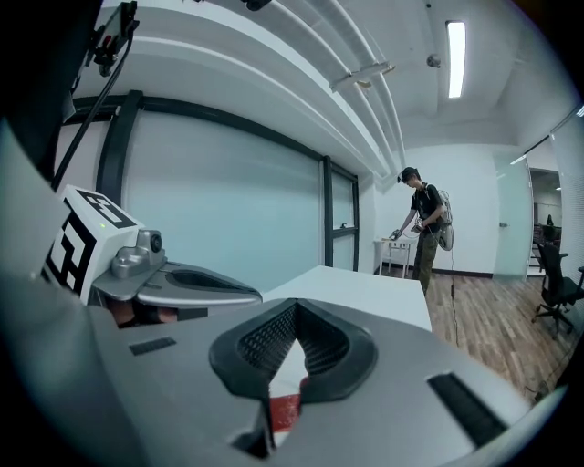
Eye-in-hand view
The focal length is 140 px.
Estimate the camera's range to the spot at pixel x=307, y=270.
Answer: The camera is 1.41 metres from the spot at pixel x=307, y=270.
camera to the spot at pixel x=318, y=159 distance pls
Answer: I'd estimate 1.38 metres.
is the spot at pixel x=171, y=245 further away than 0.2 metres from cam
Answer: Yes
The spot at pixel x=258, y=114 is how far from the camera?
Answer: Roughly 0.73 metres from the viewpoint.
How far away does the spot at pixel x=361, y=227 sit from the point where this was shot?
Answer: Somewhere near 2.10 metres.
